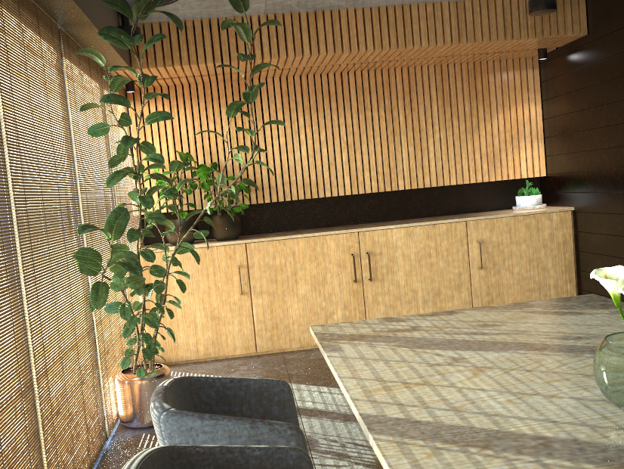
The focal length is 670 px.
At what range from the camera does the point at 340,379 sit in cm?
288

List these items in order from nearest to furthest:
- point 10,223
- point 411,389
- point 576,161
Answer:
point 411,389 → point 10,223 → point 576,161

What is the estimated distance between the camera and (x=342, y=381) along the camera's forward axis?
9.34 ft

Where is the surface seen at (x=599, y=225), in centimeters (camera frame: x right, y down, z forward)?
(302, -10, 710)

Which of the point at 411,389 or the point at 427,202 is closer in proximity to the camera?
the point at 411,389

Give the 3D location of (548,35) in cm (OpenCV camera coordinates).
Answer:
(242, -204, 691)

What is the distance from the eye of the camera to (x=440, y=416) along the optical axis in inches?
91.7

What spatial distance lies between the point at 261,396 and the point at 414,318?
1.16m

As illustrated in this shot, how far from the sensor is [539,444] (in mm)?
2021

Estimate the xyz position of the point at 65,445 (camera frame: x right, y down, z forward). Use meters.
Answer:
(-1.44, 1.23, 3.88)

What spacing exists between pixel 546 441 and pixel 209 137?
21.1ft

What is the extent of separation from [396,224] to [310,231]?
1.00 metres

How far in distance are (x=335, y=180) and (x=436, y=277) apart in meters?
1.63

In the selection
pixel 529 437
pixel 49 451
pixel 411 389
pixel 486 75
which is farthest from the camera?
pixel 486 75

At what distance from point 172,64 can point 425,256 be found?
337 cm

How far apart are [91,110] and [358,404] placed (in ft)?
13.3

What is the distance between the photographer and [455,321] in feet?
12.6

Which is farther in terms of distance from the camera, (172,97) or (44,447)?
(172,97)

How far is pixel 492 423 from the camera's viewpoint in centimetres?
222

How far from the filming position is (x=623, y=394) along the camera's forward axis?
6.97ft

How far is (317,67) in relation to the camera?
289 inches

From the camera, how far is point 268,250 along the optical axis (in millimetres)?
7249

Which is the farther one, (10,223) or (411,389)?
(10,223)
